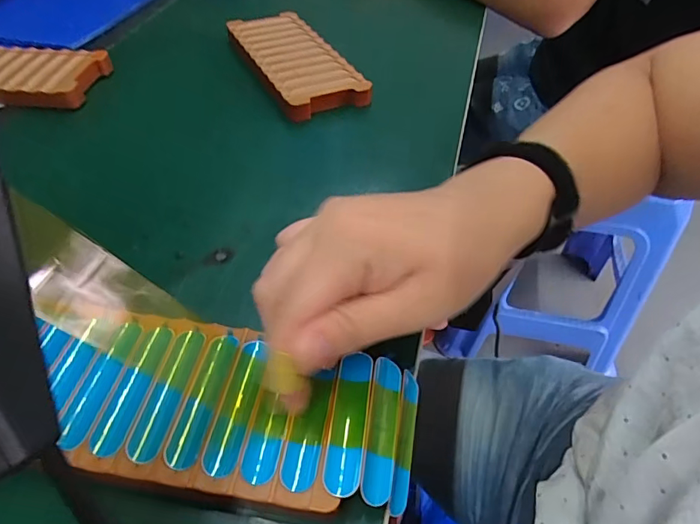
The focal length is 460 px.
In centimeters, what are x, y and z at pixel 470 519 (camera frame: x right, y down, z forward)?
(11.2, 24.0, 42.4)

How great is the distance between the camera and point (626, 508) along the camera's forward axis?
7.97 inches

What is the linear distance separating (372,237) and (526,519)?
0.284 meters

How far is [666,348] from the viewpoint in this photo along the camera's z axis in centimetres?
21.6

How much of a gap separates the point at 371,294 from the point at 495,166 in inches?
3.98

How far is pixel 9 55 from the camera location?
41.7cm

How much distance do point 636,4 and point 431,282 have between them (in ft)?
1.696

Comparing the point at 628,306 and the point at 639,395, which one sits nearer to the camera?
the point at 639,395

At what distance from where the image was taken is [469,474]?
45.1 cm

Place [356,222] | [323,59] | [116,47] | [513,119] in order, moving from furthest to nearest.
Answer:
[513,119], [116,47], [323,59], [356,222]

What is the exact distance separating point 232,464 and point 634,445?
194 millimetres

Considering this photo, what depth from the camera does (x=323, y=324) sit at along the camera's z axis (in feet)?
0.567

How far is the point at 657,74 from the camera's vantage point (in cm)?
28.7

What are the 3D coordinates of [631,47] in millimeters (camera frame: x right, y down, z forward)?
(325, -248, 553)

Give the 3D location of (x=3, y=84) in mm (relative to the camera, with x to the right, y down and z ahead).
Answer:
(-281, -144, 376)

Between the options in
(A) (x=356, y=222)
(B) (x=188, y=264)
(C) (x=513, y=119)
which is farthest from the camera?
(C) (x=513, y=119)

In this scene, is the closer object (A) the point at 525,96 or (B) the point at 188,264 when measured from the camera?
(B) the point at 188,264

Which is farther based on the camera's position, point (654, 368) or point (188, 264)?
point (188, 264)

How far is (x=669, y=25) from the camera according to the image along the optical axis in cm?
53.7

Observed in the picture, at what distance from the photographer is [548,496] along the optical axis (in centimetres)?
29.7

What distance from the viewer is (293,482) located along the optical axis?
0.173 metres

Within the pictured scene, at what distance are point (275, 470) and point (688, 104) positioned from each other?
290 millimetres

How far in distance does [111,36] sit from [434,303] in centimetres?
47.9
